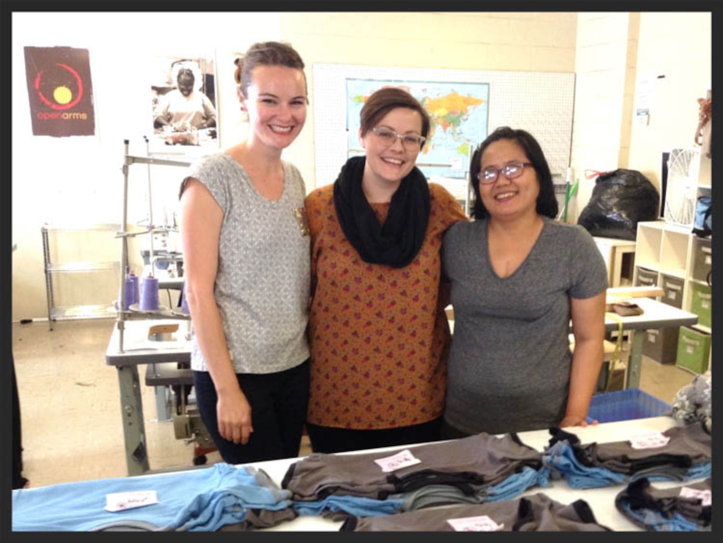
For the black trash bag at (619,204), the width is 0.45 m.
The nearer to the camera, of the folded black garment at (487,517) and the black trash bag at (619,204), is the folded black garment.
